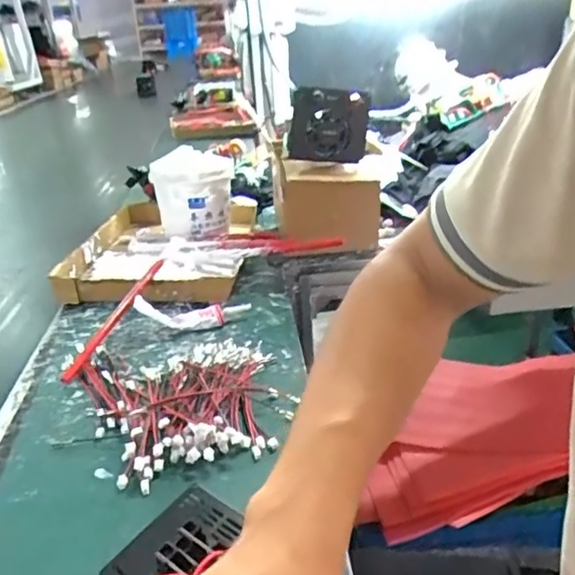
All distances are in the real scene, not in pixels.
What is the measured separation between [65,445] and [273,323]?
0.858 feet

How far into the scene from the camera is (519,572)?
46.3 centimetres

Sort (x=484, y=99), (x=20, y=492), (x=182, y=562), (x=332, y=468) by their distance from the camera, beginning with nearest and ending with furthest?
(x=332, y=468), (x=182, y=562), (x=20, y=492), (x=484, y=99)

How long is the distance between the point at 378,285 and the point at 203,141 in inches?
58.36

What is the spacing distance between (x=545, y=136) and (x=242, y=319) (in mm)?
412

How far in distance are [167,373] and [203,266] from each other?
266 millimetres

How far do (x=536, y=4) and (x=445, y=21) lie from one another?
20.8 cm

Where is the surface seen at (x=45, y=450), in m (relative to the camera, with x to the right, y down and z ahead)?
(-0.201, 0.135, 0.462)

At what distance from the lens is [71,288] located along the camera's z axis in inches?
27.88

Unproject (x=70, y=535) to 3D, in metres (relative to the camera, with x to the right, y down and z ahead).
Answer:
(-0.152, 0.173, 0.390)

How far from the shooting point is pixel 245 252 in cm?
75.5

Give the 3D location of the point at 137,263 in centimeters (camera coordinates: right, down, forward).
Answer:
(-23.4, -3.7, 86.9)

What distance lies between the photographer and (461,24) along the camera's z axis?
1.141 m

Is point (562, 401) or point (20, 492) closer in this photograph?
point (20, 492)

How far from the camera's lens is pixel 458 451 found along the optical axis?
1004 millimetres

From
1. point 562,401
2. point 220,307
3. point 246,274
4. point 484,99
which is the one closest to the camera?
point 220,307

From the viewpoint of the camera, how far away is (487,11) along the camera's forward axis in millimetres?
1145

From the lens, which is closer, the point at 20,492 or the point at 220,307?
the point at 20,492

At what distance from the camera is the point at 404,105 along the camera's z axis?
1.179 m

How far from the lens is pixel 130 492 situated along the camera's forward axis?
41.9 centimetres

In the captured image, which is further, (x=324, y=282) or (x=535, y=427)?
(x=535, y=427)

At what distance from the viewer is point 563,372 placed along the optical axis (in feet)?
3.839

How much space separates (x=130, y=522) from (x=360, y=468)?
0.623ft
